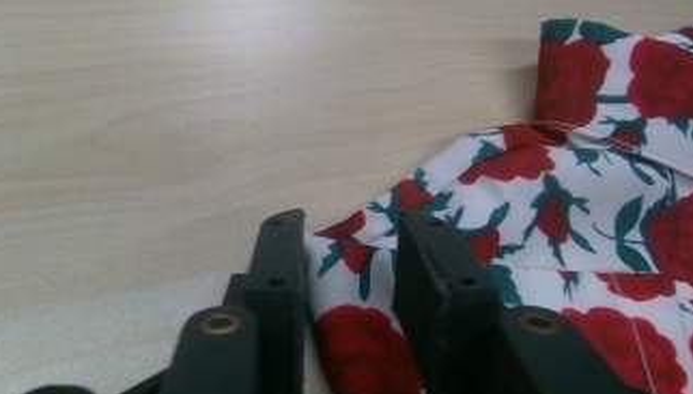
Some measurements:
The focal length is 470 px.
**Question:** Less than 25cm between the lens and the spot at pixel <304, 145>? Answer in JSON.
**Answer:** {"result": true}

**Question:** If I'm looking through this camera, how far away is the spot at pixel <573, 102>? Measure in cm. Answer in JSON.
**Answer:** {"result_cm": 16.1}

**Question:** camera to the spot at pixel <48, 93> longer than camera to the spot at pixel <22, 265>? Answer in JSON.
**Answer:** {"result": true}

